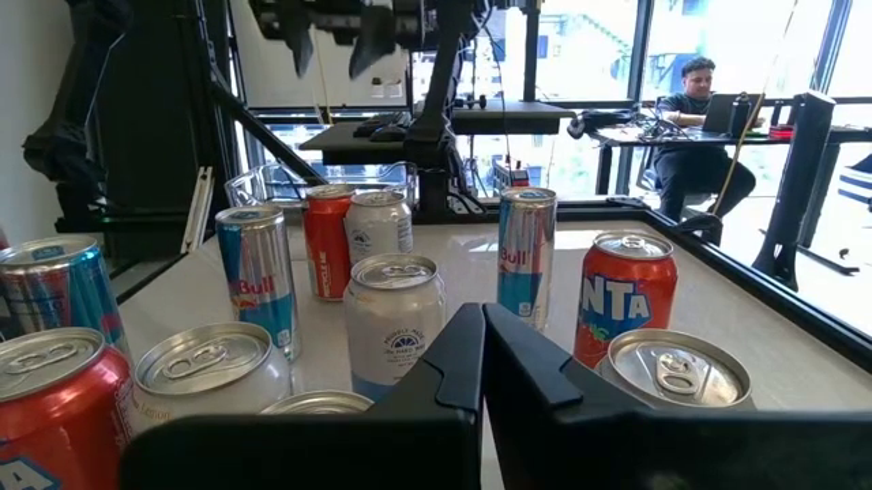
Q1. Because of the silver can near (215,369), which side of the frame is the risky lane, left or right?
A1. left

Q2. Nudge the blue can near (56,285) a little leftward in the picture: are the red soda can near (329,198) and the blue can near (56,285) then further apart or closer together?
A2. further apart

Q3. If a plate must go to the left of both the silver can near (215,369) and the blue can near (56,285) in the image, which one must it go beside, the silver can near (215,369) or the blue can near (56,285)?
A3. the blue can

